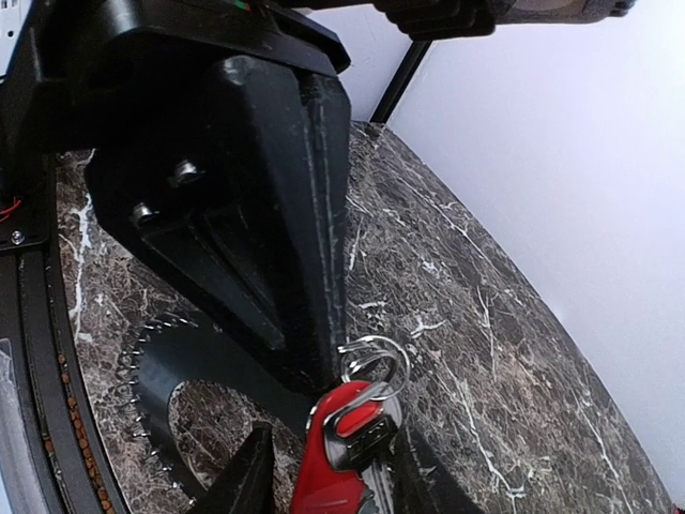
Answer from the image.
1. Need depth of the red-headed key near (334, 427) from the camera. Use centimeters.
8.4cm
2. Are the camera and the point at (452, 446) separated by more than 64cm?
no
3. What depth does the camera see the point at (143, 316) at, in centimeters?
30.0cm
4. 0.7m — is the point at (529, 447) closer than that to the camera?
yes
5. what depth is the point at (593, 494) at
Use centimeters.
35.3cm
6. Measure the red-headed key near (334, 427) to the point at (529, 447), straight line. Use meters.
0.427m
